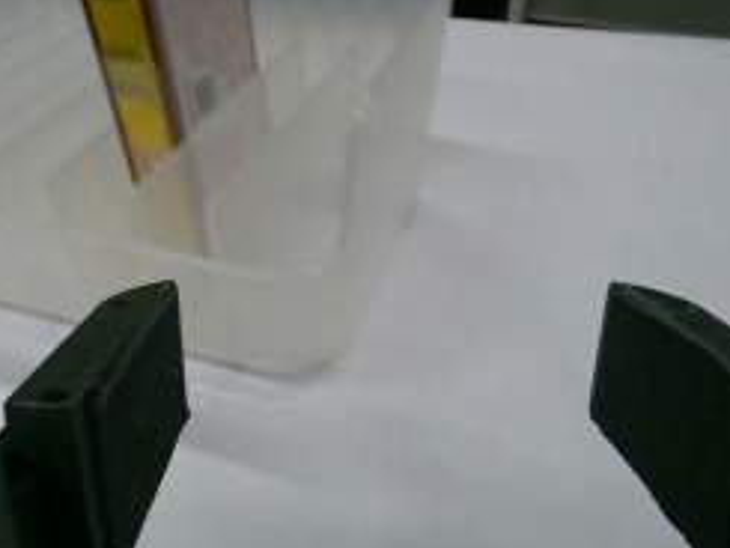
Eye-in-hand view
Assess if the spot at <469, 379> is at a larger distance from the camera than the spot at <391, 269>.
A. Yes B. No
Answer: B
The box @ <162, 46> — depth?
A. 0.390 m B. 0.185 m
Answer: B
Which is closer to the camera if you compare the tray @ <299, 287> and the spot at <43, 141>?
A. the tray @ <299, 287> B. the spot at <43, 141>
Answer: A
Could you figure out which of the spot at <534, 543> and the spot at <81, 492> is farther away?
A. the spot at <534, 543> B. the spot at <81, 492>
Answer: A
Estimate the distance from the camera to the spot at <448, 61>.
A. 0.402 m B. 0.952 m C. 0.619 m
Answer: A
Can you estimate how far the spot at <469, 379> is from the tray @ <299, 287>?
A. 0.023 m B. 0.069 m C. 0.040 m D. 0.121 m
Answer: B
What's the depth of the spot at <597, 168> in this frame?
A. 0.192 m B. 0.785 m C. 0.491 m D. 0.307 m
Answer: D
